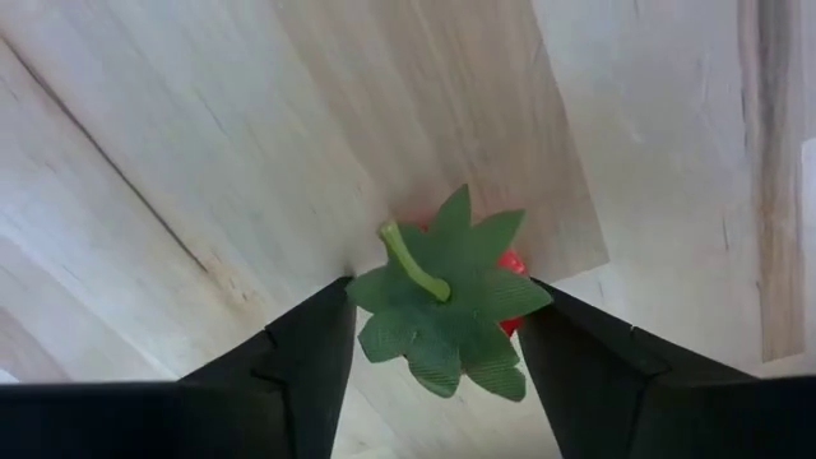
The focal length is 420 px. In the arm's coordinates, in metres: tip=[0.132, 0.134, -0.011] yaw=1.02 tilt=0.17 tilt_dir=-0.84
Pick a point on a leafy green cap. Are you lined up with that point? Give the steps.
Leafy green cap: pixel (383, 306)
Where the gripper would land: (444, 298)
Offset right in the image ≈ -0.014 m
Offset up in the image ≈ 0.011 m
Image right, in the arm's axes = (cos(yaw), sin(yaw)) = (cos(1.02), sin(1.02)) = (0.523, 0.852)
Image up, in the arm's axes = (-sin(yaw), cos(yaw)) = (-0.852, 0.523)
Move = offset right × image right + offset up × image up = -0.014 × (0.523, 0.852) + 0.011 × (-0.852, 0.523) = (-0.017, -0.006) m
New position = tip + move = (0.132, 0.134) + (-0.017, -0.006) = (0.115, 0.128) m
Length of the move = √((-0.017)² + (-0.006)²) = 0.018 m
Lined up (within 0.02 m)? 0.018 < 0.02, so yes
